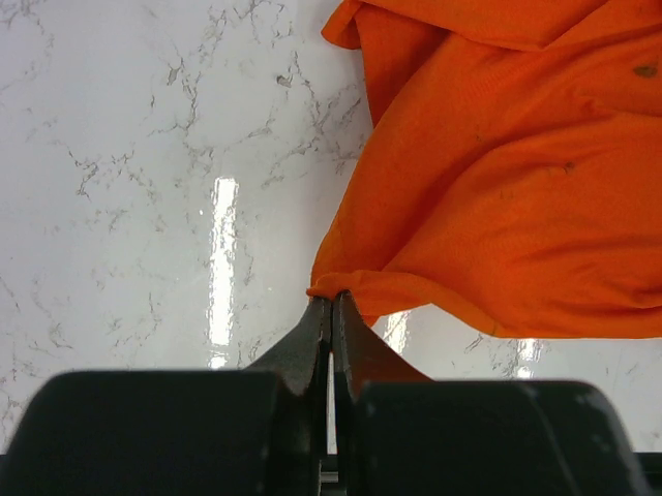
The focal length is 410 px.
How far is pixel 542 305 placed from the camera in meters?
0.314

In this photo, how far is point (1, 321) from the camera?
0.909 feet

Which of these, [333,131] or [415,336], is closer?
[333,131]

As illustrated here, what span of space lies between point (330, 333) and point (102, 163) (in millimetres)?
238

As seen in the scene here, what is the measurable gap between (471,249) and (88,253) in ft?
0.860

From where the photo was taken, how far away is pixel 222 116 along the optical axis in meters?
0.272

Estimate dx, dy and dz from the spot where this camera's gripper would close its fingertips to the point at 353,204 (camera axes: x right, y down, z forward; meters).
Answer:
(0.012, -0.047, 0.102)

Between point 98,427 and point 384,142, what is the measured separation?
242 mm

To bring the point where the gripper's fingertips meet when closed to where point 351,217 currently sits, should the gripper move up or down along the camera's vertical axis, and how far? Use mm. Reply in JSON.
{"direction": "up", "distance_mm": 38}

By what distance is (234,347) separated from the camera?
11.79 inches

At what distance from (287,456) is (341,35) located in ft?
0.894

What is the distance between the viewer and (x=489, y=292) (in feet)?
0.968

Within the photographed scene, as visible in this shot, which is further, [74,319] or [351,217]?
[74,319]

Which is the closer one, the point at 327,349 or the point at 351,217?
the point at 327,349

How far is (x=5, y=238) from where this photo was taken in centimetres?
26.9

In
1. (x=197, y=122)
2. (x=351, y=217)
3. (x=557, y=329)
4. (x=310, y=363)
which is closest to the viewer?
(x=310, y=363)

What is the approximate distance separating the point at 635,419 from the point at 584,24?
326 mm

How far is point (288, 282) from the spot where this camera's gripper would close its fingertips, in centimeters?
15.1

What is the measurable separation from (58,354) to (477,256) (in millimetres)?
303

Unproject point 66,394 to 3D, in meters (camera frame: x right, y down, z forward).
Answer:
(-0.022, 0.012, 0.033)

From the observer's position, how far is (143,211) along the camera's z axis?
27.6 cm

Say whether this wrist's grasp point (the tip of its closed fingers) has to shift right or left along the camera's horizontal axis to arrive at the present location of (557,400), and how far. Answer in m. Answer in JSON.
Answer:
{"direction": "right", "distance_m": 0.019}

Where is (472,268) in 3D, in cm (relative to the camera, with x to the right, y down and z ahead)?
(9.4, 1.3, 28.0)

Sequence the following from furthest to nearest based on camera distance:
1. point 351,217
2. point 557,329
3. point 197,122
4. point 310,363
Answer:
point 557,329 > point 197,122 > point 351,217 > point 310,363

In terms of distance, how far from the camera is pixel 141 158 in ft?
0.888

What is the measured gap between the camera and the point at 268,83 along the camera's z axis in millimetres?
272

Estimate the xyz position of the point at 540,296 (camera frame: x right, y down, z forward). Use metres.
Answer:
(0.157, 0.036, 0.312)
